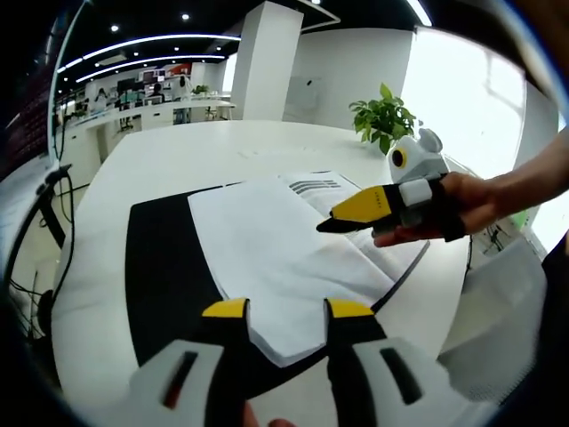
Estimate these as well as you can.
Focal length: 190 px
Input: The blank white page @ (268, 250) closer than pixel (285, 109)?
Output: yes
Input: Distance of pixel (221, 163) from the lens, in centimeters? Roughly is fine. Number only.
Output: 43
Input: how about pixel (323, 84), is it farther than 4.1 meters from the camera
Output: no
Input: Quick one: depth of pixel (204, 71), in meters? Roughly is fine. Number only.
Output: 4.95
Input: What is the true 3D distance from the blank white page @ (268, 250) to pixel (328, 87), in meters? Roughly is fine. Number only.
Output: 3.26
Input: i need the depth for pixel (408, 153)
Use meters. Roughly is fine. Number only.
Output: 0.18
